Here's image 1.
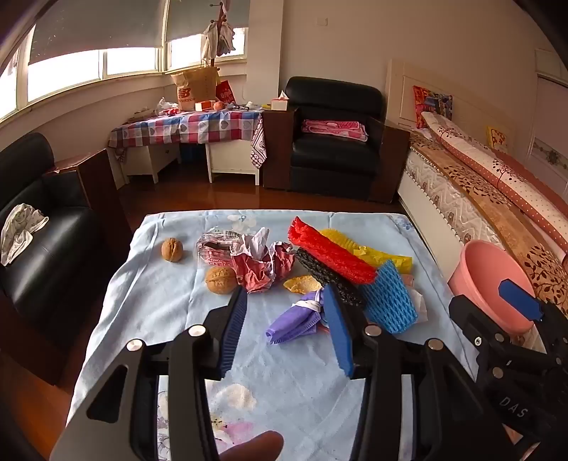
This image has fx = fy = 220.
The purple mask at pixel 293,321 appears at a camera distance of twenty-one centimetres.
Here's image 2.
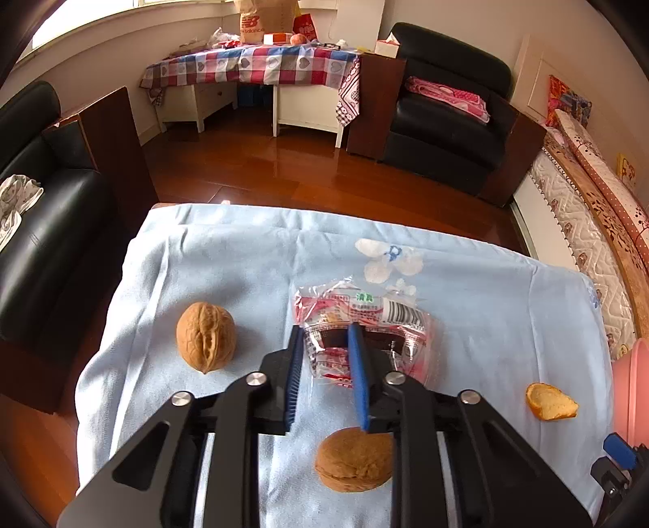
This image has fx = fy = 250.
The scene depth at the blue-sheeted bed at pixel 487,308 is sixteen centimetres.
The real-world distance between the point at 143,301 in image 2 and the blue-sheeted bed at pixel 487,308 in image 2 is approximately twenty-four centimetres.
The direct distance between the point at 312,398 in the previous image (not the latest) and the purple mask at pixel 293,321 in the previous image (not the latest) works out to nine centimetres.
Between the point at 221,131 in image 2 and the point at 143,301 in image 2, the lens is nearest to the point at 143,301 in image 2.
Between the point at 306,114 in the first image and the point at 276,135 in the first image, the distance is forty-eight centimetres.
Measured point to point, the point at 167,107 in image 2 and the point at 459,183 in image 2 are one hundred seventy-eight centimetres apart.
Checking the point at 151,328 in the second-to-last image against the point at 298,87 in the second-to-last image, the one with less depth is the point at 151,328 in the second-to-last image.
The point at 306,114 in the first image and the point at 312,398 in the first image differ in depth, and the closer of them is the point at 312,398 in the first image.
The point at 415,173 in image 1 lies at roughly one hundred eleven centimetres from the camera.
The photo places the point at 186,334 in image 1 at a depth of seven centimetres.
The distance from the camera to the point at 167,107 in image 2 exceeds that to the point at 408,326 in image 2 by ninety-seven centimetres.
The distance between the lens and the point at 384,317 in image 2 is thirteen centimetres.
